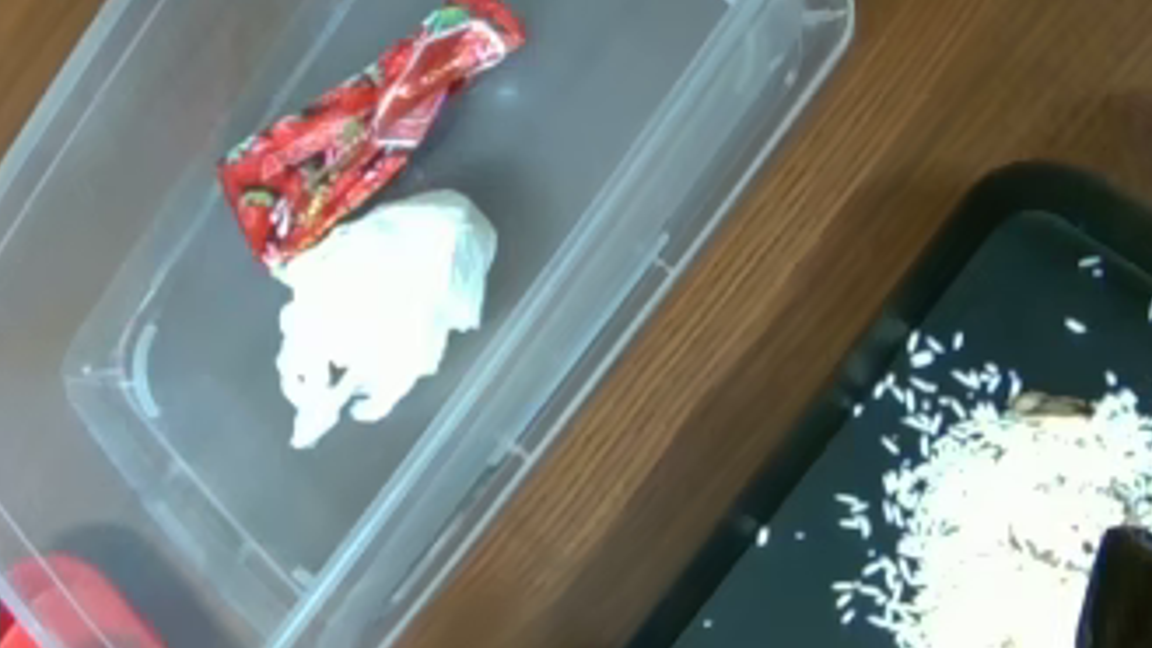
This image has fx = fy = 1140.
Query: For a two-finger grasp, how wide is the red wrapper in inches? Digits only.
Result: 1.5
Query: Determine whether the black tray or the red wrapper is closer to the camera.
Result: black tray
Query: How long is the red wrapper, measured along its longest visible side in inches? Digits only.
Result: 5.3
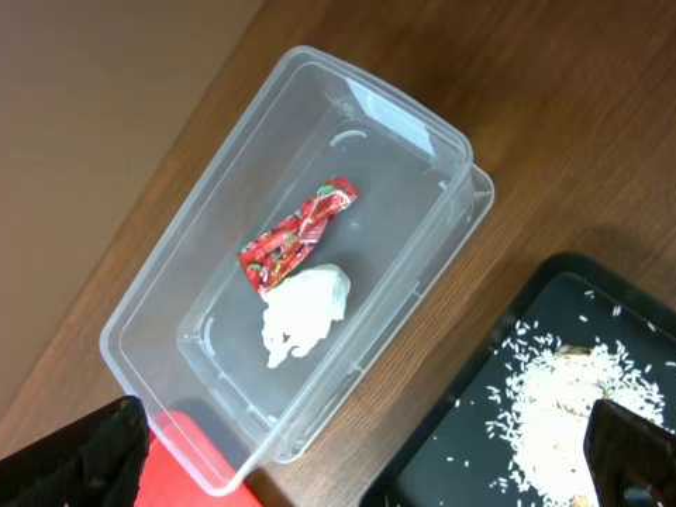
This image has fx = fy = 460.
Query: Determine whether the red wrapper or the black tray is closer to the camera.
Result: black tray
